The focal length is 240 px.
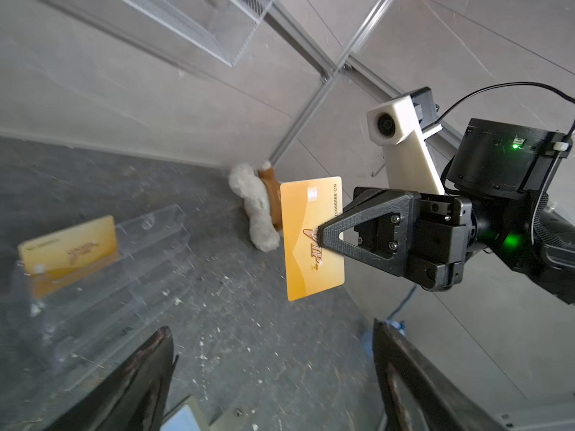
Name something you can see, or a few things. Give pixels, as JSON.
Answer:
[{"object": "clear stand", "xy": [155, 238]}]

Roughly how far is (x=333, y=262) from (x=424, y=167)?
103 mm

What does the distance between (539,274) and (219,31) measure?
1.939 ft

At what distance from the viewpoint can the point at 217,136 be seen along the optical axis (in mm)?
702

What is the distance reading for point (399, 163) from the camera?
21.5 cm

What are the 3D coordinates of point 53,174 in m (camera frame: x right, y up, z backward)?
(-0.406, 0.067, -0.395)

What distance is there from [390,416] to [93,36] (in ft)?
1.931

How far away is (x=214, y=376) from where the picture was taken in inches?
14.00

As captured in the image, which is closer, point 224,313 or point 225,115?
point 224,313

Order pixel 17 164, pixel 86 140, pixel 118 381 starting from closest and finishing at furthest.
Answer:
pixel 118 381
pixel 17 164
pixel 86 140

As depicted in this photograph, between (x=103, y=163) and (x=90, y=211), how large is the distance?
13.4 cm

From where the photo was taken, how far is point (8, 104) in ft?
1.236

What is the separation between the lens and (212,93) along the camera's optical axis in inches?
23.50

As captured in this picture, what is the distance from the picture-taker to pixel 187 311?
39.2cm

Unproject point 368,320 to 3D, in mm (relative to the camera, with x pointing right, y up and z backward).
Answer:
(242, -296, -752)

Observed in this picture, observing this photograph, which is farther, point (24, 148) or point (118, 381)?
point (24, 148)

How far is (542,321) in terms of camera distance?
22.45 inches

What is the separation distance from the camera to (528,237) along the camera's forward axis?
0.726 ft
